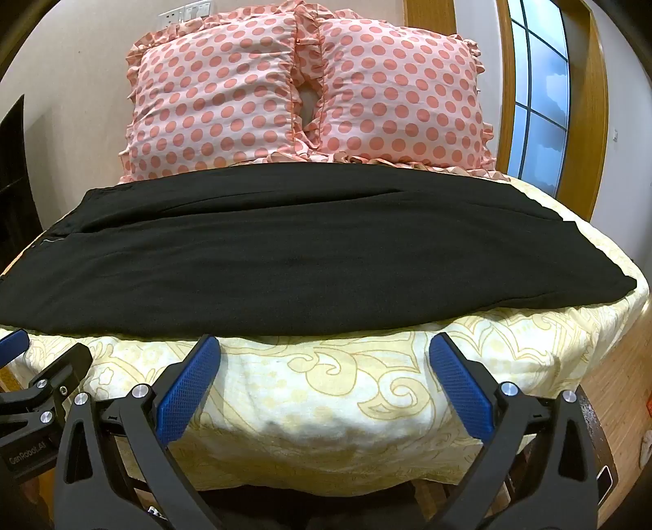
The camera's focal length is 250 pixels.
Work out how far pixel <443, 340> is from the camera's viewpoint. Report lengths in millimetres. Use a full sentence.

Pixel <443, 340> has a depth from the camera of 92 mm.

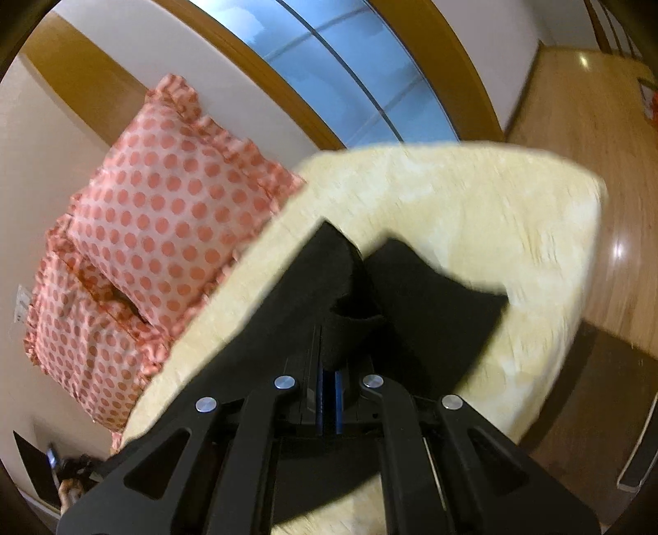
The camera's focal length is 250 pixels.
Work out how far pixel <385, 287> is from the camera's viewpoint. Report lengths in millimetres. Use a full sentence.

Pixel <385, 287> has a depth from the camera of 173 mm.

